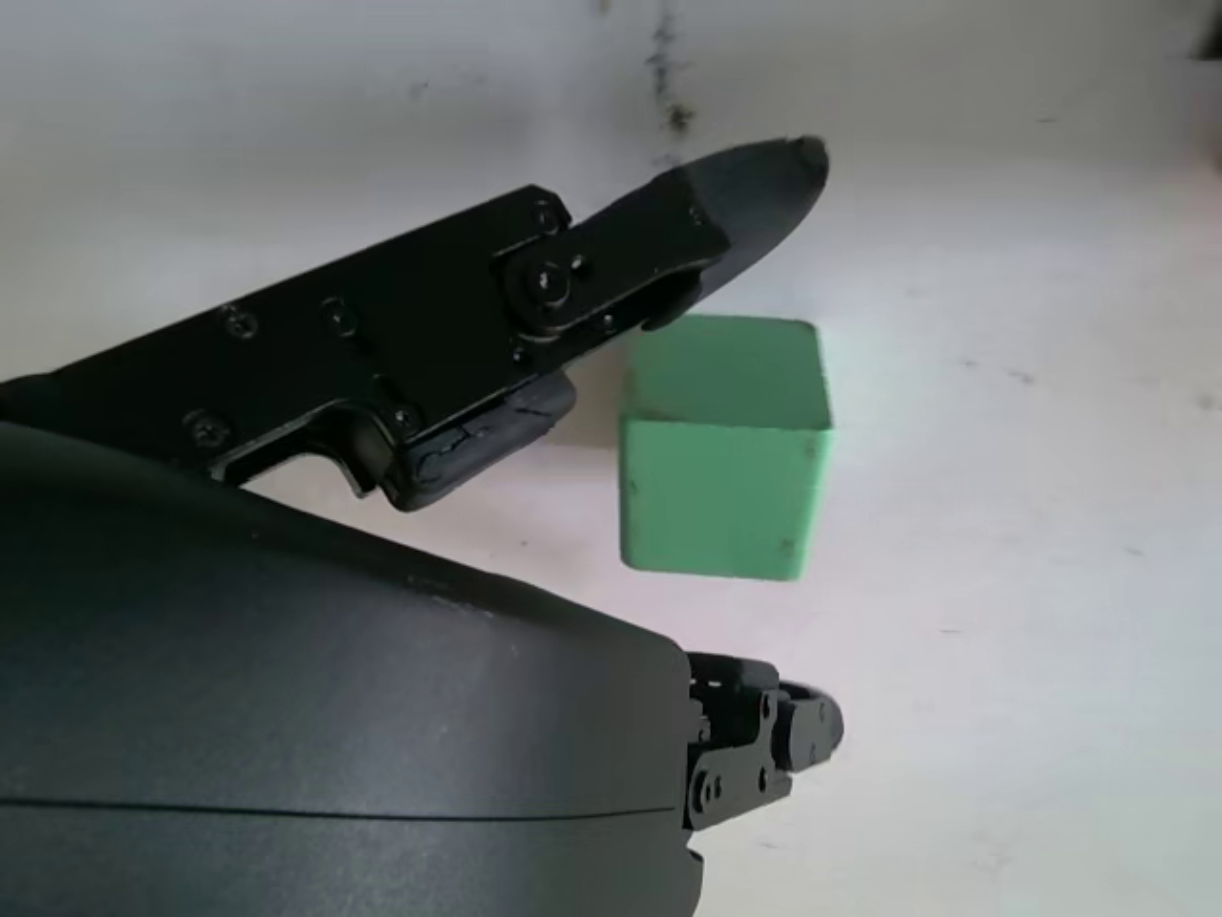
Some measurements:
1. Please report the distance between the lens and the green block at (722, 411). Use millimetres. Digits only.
161
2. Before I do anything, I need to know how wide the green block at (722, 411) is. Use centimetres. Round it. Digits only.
4
